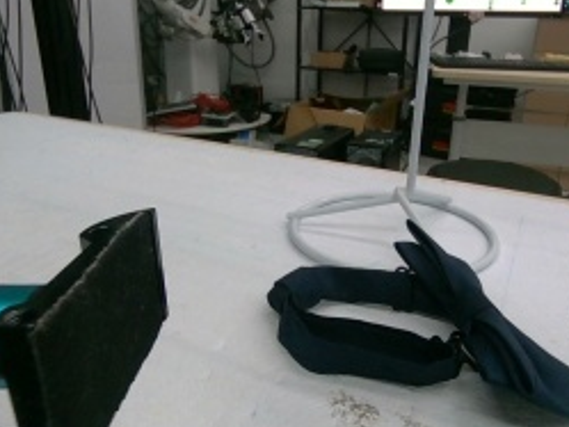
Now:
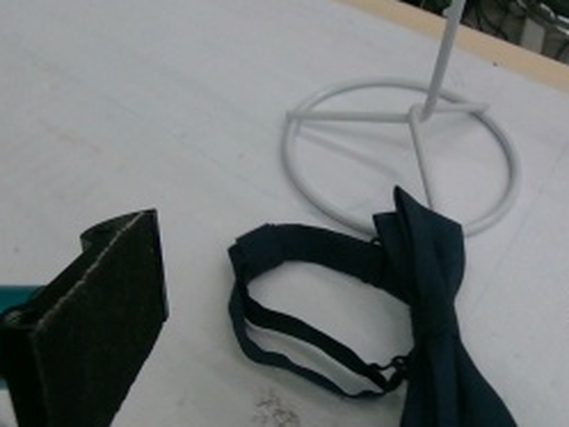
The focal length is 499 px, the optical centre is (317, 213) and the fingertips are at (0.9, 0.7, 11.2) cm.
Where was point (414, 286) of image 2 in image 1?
[448, 288]
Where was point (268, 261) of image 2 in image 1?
[309, 294]
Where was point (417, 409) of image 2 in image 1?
[491, 358]
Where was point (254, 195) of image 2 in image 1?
[275, 267]
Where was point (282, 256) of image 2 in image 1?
[320, 291]
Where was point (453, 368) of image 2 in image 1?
[509, 329]
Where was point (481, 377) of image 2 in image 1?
[533, 341]
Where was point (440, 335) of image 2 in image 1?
[486, 309]
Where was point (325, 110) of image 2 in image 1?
[320, 208]
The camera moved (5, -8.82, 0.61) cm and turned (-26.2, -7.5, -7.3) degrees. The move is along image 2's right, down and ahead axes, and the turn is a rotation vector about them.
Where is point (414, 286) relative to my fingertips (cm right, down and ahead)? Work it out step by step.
Same point in image 1: (448, 288)
Lens distortion: small
Corrected for the turn = (448, 288) rotated by (26.2, 7.5, 7.3) degrees = (531, 75)
Parallax in y = 75 - 286 = -211 px
Pixels from centre = 75 - 213 = -138 px
Depth = (focal length · move down - pixels from centre · move ahead) / parallax = (499 · (-8.82) - (-138) · 0.61) / (-211) = (-4401.18 - (-84.18)) / (-211) = -4317 / (-211) = 20.5 cm
Right of the camera = (x - centre x) · depth / focal length = (414 - 317) · 20.5 / 499 = 4.0 cm
Down from the camera = (y - centre y) · depth / focal length = (286 - 213) · 20.5 / 499 = 3.0 cm
Offset = (right, down, depth) - fingertips = (4.0, 3.0, 20.5) - (0.9, 0.7, 11.2) = (3.1, 2.3, 9.3) cm
Between the fingers? no
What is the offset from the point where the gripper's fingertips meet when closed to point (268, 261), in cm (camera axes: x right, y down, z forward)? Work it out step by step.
Same point in image 1: (309, 294)
Lens distortion: small
Corrected for the turn = (309, 294) rotated by (26.2, 7.5, 7.3) degrees = (381, 63)
Parallax in y = 63 - 261 = -198 px
Pixels from centre = 63 - 213 = -150 px
Depth = (focal length · move down - pixels from centre · move ahead) / parallax = (499 · (-8.82) - (-150) · 0.61) / (-198) = (-4401.18 - (-91.5)) / (-198) = -4309.68 / (-198) = 21.8 cm
Right of the camera = (x - centre x) · depth / focal length = (268 - 317) · 21.8 / 499 = -2.1 cm
Down from the camera = (y - centre y) · depth / focal length = (261 - 213) · 21.8 / 499 = 2.1 cm
Offset = (right, down, depth) - fingertips = (-2.1, 2.1, 21.8) - (0.9, 0.7, 11.2) = (-3.0, 1.4, 10.6) cm
Between the fingers? no
